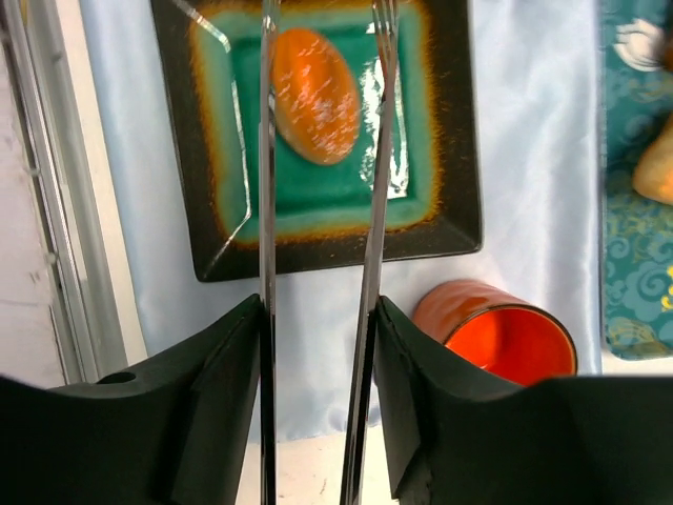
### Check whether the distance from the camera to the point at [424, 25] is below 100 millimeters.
no

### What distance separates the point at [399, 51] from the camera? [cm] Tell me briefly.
The camera sees the point at [399, 51] at a depth of 28.5 centimeters.

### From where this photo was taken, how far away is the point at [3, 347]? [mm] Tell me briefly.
The camera sees the point at [3, 347] at a depth of 313 millimeters.

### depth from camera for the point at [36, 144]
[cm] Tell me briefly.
Seen from the camera, the point at [36, 144] lies at a depth of 29.7 centimeters.

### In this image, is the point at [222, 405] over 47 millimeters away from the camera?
yes

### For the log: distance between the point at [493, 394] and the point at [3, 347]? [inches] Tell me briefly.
distance from the point at [493, 394] to the point at [3, 347] is roughly 14.8 inches

